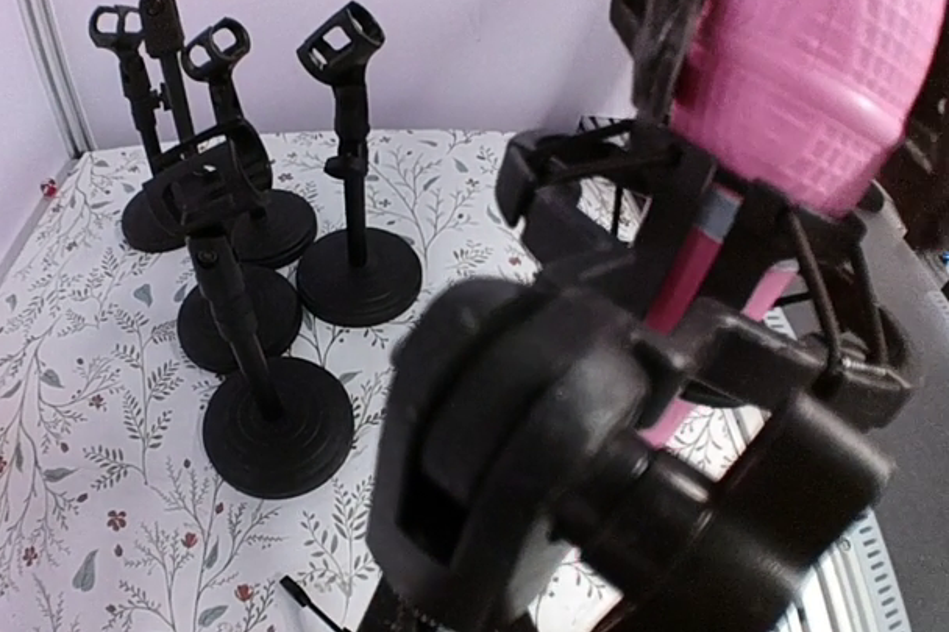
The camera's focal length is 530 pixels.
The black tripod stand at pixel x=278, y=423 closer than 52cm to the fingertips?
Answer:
yes
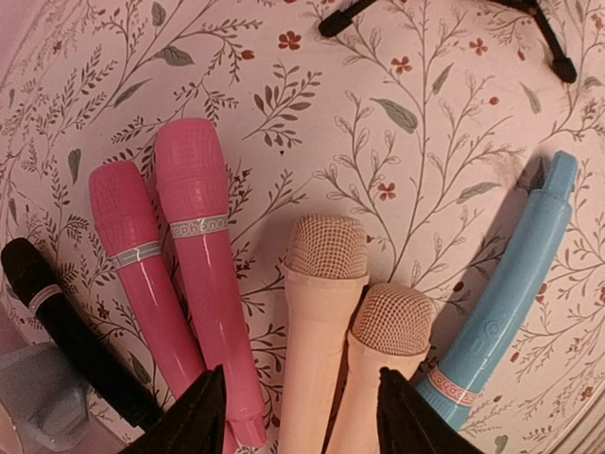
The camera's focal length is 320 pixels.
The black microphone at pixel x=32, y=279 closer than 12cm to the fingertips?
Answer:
no
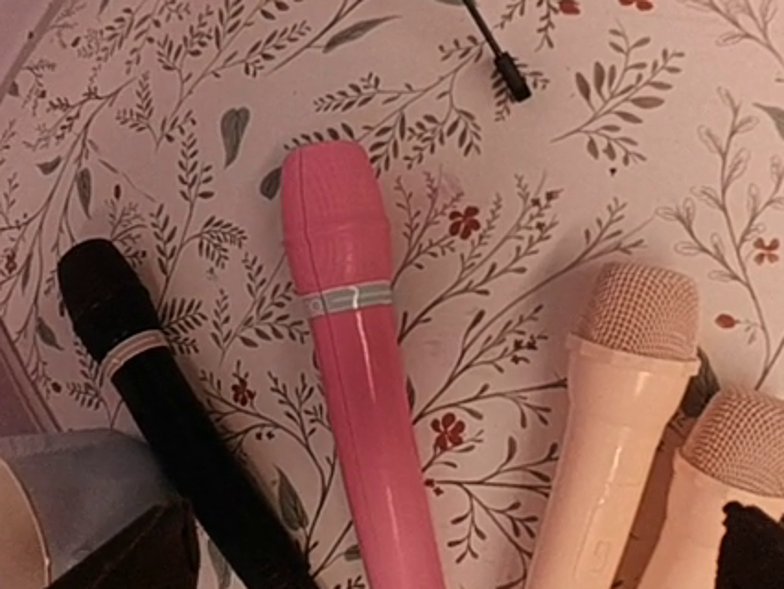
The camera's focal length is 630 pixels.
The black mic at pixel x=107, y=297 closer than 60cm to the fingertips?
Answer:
yes
